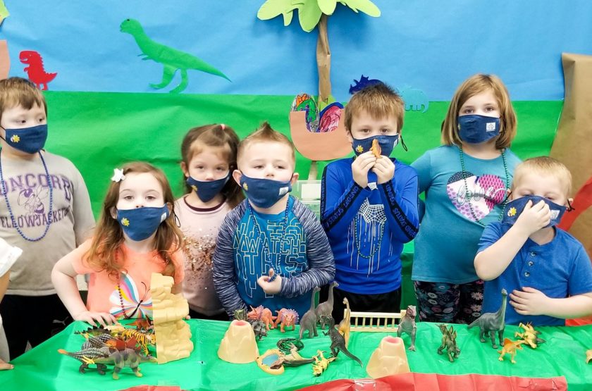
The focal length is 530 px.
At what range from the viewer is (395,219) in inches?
84.0

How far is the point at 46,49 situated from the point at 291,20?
5.01 feet

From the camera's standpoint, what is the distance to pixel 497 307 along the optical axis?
2.00 m

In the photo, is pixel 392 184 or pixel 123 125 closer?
pixel 392 184

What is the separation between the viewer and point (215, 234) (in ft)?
7.66

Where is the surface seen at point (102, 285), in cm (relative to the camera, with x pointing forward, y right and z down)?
(197, -72, 33)

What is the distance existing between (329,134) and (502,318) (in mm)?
2000

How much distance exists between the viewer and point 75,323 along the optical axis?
1.86m

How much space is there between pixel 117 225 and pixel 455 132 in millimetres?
1562

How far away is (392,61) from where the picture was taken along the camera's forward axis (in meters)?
3.47

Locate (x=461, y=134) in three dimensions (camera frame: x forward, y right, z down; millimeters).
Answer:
(2445, 763, -279)

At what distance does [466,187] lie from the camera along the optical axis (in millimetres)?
2467

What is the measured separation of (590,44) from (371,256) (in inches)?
92.7

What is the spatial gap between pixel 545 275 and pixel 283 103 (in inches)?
81.3

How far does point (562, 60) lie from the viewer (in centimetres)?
349

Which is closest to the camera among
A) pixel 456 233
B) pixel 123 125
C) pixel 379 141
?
pixel 379 141

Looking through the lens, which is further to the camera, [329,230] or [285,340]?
[329,230]

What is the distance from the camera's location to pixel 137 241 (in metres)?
2.01

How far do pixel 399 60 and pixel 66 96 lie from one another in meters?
2.14

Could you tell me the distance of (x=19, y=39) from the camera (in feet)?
10.7

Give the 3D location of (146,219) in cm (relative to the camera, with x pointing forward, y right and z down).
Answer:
(191, -54, 9)

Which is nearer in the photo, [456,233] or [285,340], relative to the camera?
[285,340]

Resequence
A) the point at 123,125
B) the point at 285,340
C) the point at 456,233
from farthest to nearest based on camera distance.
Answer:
the point at 123,125
the point at 456,233
the point at 285,340
